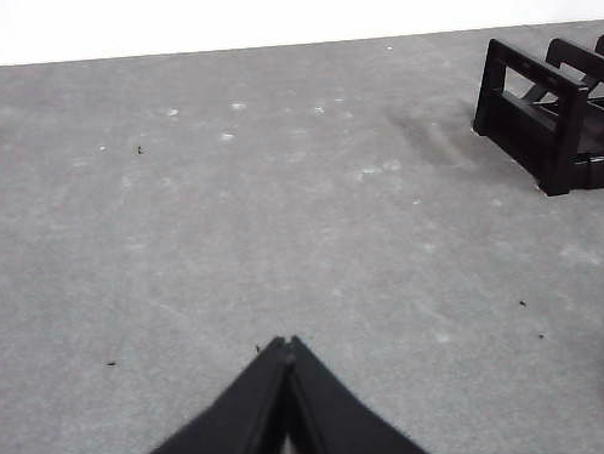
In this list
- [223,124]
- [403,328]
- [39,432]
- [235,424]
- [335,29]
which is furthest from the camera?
[335,29]

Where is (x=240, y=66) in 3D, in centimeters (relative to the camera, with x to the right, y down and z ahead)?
(-7.3, -19.1, 66.0)

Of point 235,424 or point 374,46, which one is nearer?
point 235,424

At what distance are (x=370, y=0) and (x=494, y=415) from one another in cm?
61.3

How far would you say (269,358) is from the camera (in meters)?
0.12

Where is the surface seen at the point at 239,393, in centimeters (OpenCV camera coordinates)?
(-1.1, 3.0, 9.9)

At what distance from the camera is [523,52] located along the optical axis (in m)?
0.42

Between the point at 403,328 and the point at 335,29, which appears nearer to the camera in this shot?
the point at 403,328

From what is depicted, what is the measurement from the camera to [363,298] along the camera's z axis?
30.9 centimetres

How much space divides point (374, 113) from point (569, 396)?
34.0 cm

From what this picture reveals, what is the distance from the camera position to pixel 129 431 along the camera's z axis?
0.24m

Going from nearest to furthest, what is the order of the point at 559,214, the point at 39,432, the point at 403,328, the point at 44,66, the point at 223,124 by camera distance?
1. the point at 39,432
2. the point at 403,328
3. the point at 559,214
4. the point at 223,124
5. the point at 44,66

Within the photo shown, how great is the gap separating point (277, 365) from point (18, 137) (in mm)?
474

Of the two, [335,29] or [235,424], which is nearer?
[235,424]

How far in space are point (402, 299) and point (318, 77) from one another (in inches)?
14.82

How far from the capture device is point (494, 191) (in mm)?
404

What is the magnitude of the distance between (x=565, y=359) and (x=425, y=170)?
0.20 m

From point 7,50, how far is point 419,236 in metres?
0.58

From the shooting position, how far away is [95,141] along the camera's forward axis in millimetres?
489

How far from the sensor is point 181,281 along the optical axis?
1.060 feet

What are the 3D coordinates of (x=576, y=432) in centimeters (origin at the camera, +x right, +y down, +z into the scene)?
(11.6, 8.7, 23.5)

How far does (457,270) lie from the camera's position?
1.080ft

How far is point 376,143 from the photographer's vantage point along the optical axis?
0.47 m
